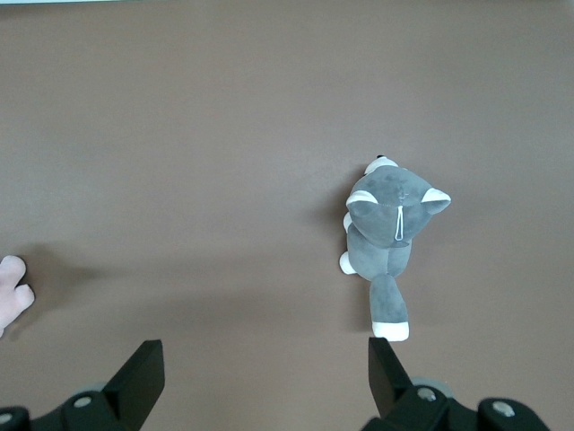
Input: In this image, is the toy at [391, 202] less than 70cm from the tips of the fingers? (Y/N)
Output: Y
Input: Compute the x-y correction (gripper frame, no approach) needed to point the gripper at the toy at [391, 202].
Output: right: 14.9cm; up: 4.4cm
